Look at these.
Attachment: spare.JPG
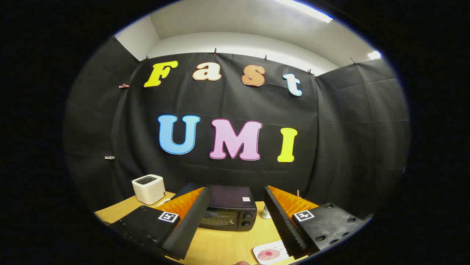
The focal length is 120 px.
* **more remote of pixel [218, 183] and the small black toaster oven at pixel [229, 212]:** Pixel [218, 183].
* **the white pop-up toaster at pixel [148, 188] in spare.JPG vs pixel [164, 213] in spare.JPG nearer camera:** Pixel [164, 213] in spare.JPG.
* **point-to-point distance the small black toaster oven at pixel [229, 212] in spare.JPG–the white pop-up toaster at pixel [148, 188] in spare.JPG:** 18 inches.
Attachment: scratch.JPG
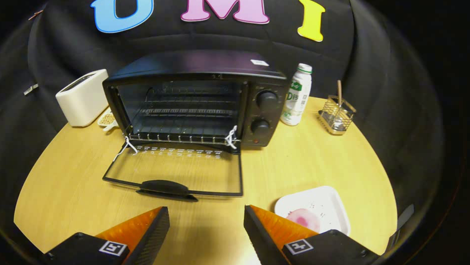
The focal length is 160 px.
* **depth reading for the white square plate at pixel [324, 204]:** 11 inches.
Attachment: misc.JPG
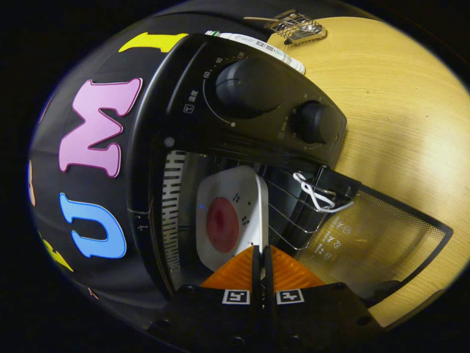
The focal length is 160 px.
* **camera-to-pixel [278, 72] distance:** 3 inches.
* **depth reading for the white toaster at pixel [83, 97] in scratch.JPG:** 13 inches.
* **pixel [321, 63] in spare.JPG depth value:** 44 inches.
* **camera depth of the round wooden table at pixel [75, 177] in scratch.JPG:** 9 inches.
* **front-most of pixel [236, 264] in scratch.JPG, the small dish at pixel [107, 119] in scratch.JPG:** Pixel [236, 264] in scratch.JPG.
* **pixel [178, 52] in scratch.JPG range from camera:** 14 inches.
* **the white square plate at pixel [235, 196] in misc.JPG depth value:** 7 inches.
